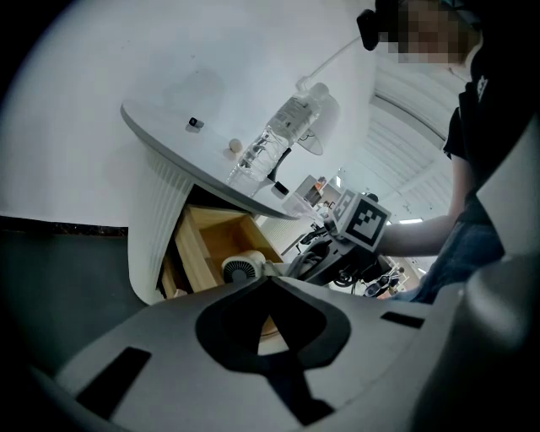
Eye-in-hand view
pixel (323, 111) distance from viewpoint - 0.330 metres
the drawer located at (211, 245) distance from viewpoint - 0.338 metres
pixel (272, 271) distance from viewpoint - 0.214 metres
